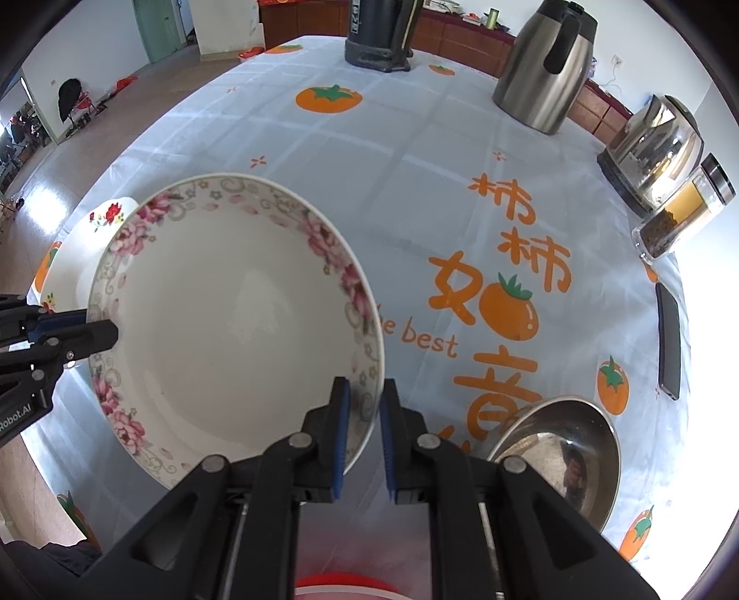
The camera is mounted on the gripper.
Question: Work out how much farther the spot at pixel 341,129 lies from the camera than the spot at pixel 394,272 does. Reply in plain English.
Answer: 61 millimeters, approximately.

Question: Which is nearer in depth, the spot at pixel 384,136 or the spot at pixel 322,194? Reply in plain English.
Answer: It's the spot at pixel 322,194.

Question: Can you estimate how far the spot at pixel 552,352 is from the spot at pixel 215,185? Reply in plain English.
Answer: Estimated: 263 millimeters.

